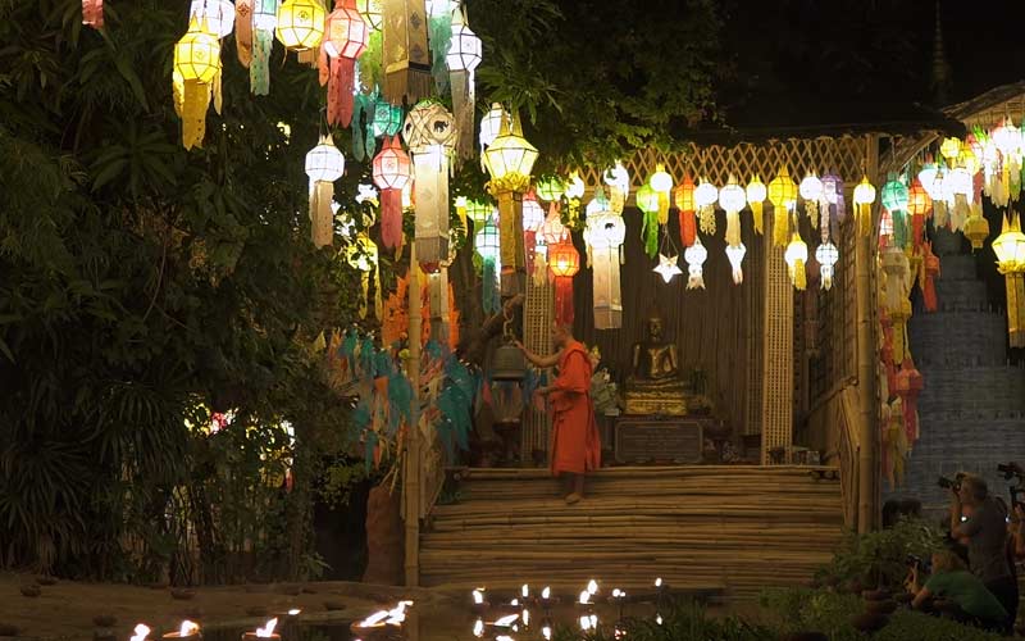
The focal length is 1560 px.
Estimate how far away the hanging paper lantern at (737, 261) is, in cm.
1263.3
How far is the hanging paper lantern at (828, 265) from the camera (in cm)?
1242.2
